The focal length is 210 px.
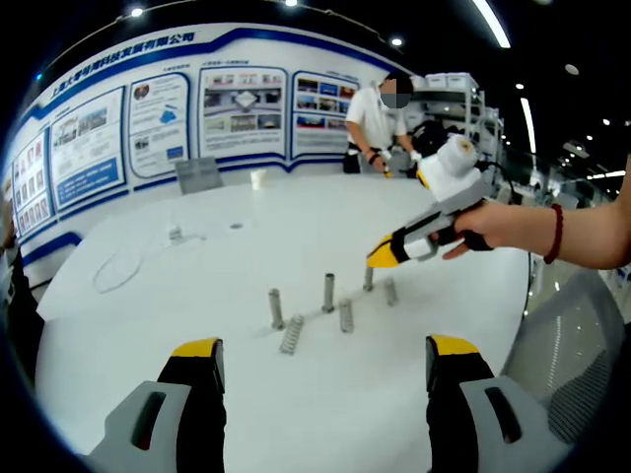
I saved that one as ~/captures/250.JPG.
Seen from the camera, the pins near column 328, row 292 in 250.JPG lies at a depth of 257 mm.
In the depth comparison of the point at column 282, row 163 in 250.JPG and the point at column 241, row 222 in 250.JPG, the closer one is the point at column 241, row 222 in 250.JPG.
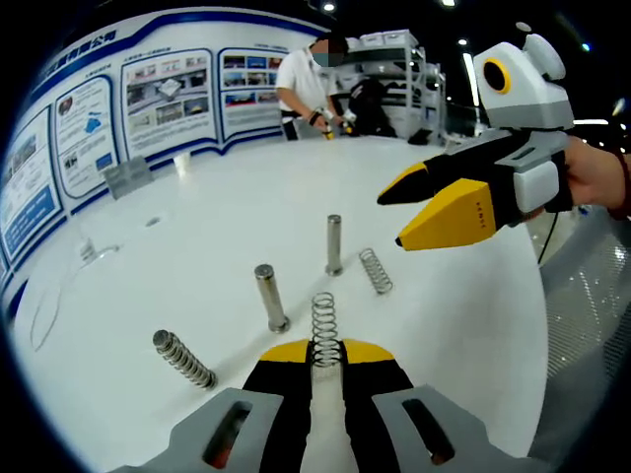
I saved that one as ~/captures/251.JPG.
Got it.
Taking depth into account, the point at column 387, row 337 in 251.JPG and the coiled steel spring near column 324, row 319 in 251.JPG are 51 mm apart.
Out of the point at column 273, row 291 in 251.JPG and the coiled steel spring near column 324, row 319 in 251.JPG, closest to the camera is the point at column 273, row 291 in 251.JPG.
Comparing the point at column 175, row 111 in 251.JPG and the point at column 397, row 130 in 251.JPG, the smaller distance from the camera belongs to the point at column 175, row 111 in 251.JPG.
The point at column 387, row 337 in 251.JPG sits 139 mm from the camera.
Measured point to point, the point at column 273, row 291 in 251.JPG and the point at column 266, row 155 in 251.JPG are 794 mm apart.
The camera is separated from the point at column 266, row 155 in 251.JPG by 790 mm.
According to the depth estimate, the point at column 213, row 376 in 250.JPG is 67 mm from the camera.
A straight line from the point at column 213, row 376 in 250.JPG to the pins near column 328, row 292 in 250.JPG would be 197 mm long.
